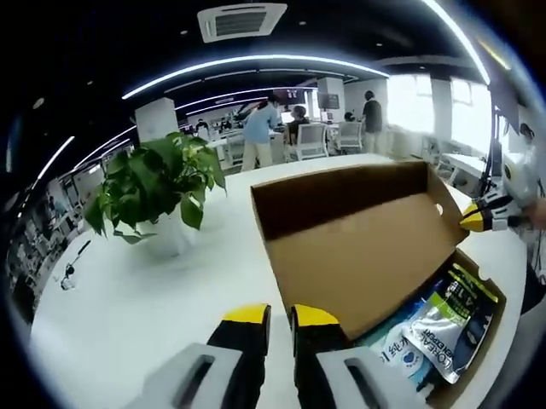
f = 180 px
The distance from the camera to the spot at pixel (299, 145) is 2.29 m.
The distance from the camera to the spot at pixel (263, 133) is 2.33 m.
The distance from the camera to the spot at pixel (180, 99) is 4.15 m.
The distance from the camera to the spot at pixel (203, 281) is 0.33 m.
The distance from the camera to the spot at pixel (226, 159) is 3.02 m.
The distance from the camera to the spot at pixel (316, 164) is 0.89 m.
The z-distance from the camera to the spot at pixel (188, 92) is 3.87 m.
